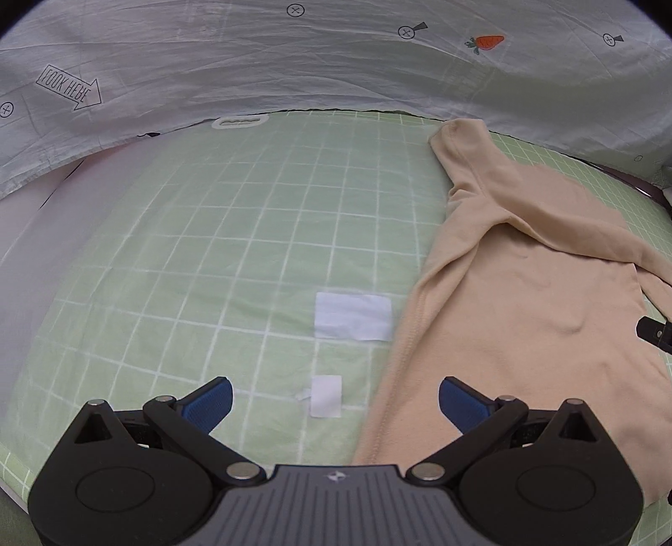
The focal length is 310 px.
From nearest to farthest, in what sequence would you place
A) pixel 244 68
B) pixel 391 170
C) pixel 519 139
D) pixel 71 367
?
1. pixel 71 367
2. pixel 391 170
3. pixel 244 68
4. pixel 519 139

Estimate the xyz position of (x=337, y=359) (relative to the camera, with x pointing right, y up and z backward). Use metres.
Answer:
(0.002, -0.036, -0.213)

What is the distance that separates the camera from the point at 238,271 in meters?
0.26

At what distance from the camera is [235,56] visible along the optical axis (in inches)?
15.24

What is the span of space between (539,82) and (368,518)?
0.66 meters

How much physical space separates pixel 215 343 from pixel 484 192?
0.962ft

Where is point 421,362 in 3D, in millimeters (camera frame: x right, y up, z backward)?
(60, -39, -210)

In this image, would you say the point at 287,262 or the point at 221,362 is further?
the point at 287,262

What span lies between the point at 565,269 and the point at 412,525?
329 mm

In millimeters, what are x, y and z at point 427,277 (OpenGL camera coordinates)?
(65, 20, -213)

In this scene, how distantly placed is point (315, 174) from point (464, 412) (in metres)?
0.31

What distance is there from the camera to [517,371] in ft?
0.67

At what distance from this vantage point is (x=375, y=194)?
1.052 ft

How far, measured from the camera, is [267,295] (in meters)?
0.24

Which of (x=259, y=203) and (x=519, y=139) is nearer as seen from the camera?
(x=259, y=203)

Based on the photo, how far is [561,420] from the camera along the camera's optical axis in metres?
0.07

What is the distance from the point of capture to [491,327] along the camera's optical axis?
22.7cm

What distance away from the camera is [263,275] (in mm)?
253

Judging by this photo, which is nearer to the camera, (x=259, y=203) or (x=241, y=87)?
(x=259, y=203)

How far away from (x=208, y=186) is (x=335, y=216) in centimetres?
16.1

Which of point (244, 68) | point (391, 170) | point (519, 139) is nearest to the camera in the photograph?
point (391, 170)

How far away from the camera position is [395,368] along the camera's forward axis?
18.8 centimetres

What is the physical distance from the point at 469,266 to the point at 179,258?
26.4 centimetres
